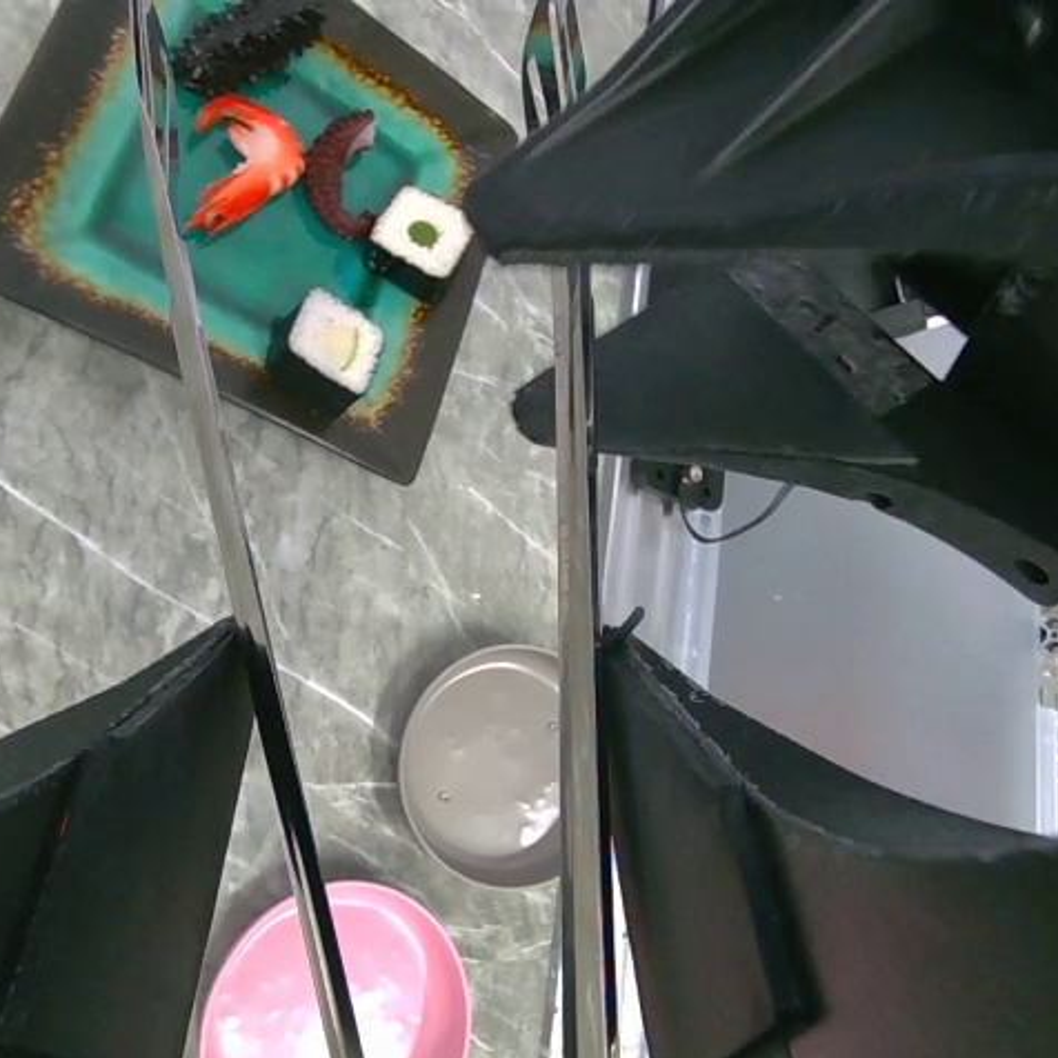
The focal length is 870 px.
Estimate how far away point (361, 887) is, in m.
0.366
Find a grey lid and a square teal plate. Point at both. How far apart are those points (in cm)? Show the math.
Grey lid: pixel (478, 761), depth: about 42.2 cm
Square teal plate: pixel (50, 227), depth: about 33.2 cm
Offset in the image plane: about 28.2 cm
Depth offset = 42.2 - 33.2 = 9.0 cm
Total distance = sqrt(offset in the image plane^2 + depth offset^2) = sqrt(28.2^2 + 9.0^2) = 29.6 cm
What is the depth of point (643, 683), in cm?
11.5
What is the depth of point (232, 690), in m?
0.132
